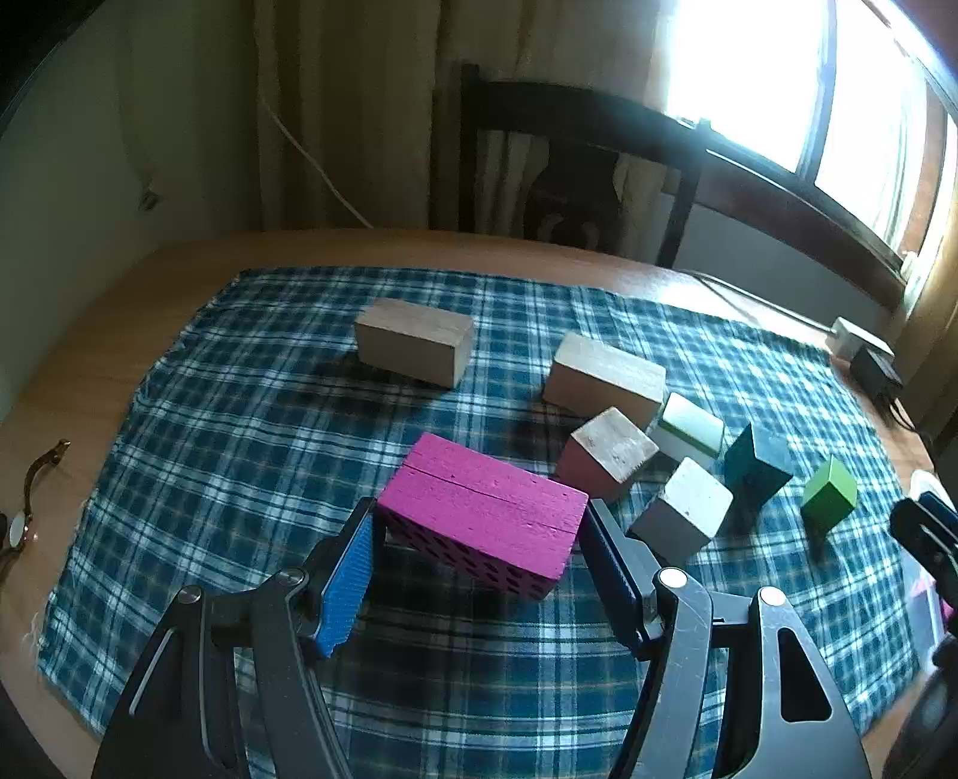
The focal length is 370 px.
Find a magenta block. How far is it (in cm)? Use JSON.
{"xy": [487, 518], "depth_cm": 10.3}
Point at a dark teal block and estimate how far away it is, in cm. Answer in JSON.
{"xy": [760, 466], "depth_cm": 14.5}
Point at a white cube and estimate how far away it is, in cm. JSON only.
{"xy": [680, 520], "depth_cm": 12.4}
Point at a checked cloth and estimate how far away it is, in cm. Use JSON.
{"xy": [257, 431], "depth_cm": 16.7}
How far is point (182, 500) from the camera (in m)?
0.13
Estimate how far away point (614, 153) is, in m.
0.45
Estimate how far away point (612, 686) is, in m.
0.10
